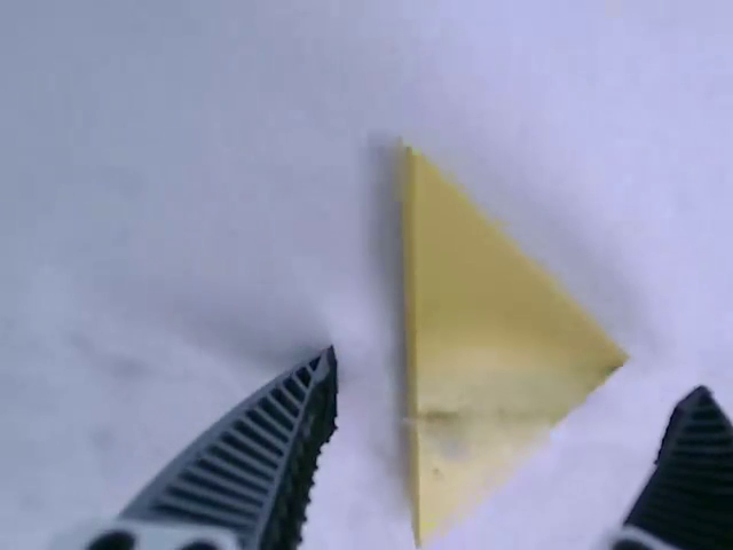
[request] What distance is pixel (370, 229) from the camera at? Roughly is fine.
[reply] 11 cm
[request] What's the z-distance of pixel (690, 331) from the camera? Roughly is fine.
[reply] 12 cm
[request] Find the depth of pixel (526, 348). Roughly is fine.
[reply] 12 cm
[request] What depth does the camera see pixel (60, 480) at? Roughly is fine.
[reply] 12 cm
